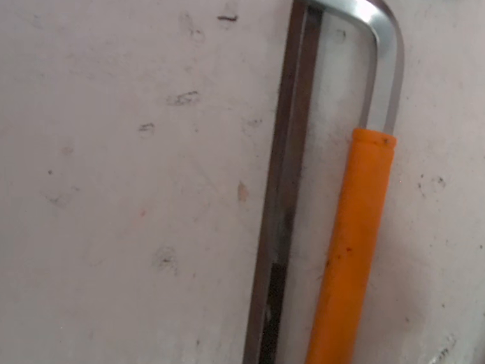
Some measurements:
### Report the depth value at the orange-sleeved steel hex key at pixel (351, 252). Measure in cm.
About 10 cm

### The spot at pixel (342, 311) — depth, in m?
About 0.10 m

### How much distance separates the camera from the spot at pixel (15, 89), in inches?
About 5 in

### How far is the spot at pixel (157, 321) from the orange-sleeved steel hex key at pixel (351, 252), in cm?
About 5 cm

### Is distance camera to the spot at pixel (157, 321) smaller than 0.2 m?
Yes

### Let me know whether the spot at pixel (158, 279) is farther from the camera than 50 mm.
Yes

